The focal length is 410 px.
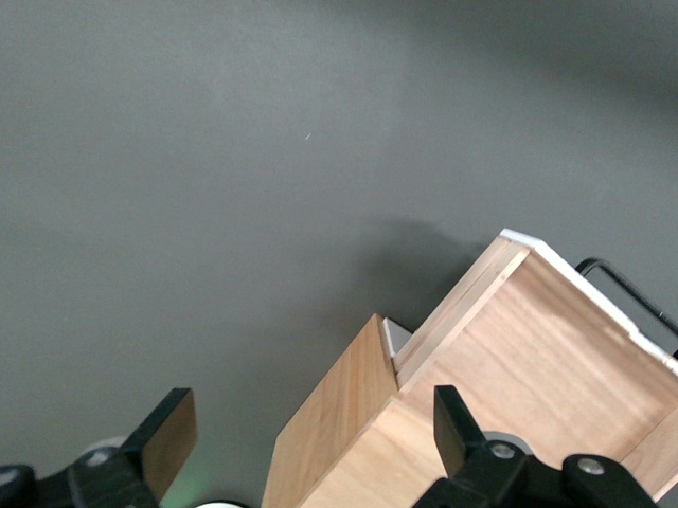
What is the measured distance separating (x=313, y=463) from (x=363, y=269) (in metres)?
0.25

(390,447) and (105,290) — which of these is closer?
(390,447)

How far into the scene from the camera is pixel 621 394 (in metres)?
0.48

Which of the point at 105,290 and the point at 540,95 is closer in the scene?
the point at 540,95

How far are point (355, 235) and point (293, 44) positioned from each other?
9.68 inches

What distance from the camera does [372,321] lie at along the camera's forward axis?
0.57 metres

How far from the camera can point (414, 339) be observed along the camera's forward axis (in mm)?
454

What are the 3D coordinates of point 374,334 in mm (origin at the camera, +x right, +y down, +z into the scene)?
(41, 98, 527)

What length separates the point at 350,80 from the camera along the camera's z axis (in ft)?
1.64

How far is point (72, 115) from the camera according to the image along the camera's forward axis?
1.684 ft

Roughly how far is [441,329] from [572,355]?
0.580 feet

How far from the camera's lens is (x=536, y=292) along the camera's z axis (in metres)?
0.45

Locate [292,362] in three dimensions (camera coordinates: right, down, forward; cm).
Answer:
(-7.3, 15.3, 60.5)

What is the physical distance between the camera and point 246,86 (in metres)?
0.50

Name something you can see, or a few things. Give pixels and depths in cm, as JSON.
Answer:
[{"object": "light-wood cabinet", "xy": [339, 424], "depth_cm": 45.0}]

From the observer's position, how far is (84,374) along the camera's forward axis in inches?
24.15

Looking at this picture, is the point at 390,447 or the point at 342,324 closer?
the point at 390,447

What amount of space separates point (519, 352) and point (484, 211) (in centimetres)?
18.7
